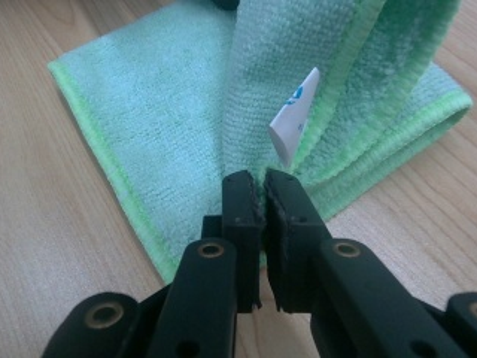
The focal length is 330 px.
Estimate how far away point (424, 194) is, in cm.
12.0
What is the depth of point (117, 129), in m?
0.140
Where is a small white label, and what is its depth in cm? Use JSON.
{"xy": [288, 124], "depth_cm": 9.6}
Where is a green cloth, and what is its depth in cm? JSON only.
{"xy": [178, 85], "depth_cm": 14.6}
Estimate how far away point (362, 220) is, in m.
0.118
